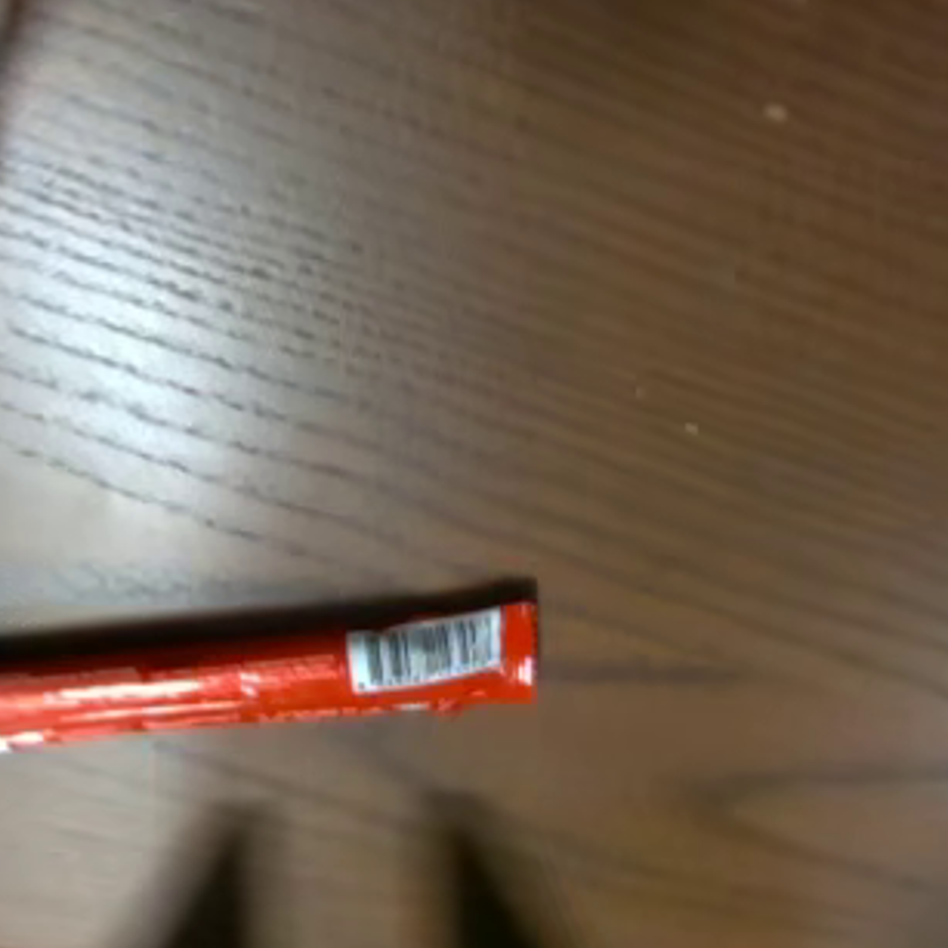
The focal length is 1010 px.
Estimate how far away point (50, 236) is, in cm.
16.6
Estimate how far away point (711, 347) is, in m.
0.179
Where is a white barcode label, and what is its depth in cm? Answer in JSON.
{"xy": [433, 653], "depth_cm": 21.3}
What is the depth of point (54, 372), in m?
0.182
